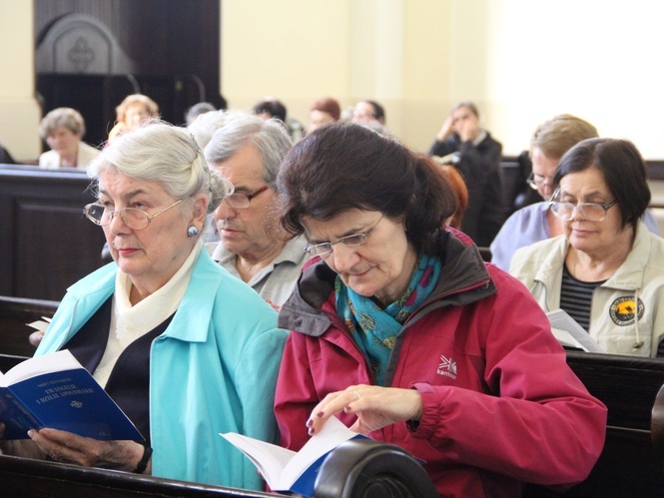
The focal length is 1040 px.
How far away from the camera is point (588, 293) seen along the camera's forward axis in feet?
11.0

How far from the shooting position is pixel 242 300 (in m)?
2.55

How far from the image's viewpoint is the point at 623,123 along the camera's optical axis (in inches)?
401

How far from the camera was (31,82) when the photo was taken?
10877mm

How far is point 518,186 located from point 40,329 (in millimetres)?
6429

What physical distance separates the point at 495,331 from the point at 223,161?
4.38 ft

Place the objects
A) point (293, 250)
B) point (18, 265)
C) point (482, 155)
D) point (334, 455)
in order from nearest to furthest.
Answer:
point (334, 455)
point (293, 250)
point (18, 265)
point (482, 155)

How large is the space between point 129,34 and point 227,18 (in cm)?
111

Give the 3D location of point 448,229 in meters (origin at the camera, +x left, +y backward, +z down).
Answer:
(-0.26, -2.32, -0.04)

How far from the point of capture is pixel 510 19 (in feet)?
36.2

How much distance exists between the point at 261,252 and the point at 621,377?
3.90 ft

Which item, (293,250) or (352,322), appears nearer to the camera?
(352,322)

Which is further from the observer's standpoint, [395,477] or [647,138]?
[647,138]

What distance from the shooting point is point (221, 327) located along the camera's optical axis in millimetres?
2483

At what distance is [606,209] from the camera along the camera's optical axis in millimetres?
3260

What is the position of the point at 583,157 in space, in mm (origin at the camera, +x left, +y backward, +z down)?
(-801, -3298, -292)

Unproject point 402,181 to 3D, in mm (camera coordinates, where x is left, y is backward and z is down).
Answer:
(-149, -2180, -143)

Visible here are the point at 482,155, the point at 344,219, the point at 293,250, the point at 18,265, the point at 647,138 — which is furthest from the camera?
the point at 647,138

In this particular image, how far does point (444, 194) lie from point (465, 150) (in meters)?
6.14

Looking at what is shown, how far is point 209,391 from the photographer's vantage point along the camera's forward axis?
2.43m

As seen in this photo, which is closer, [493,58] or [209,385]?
[209,385]

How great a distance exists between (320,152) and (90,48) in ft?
32.5

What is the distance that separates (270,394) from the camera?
7.92 ft
